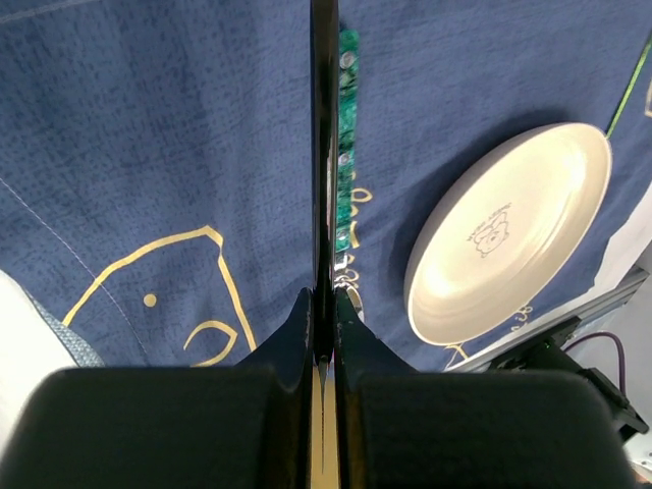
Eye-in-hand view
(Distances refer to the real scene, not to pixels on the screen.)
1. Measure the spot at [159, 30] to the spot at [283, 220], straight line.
10 centimeters
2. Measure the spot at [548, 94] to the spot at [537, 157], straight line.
4 centimeters
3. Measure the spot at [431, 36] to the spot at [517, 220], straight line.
19 centimeters
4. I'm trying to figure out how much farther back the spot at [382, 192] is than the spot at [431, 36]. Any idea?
5 centimeters
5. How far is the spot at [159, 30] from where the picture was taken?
13 centimeters
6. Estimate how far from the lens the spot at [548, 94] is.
26 centimeters
